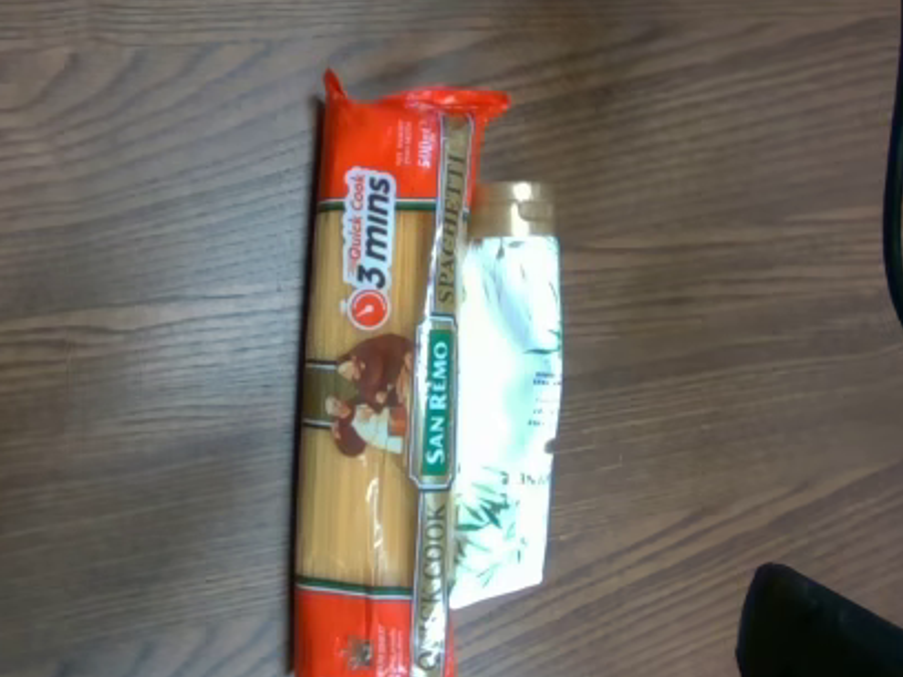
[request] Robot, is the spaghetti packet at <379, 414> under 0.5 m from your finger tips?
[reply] Yes.
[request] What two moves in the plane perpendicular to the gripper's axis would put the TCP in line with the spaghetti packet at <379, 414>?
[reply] 0.014 m to the right, 0.102 m down.
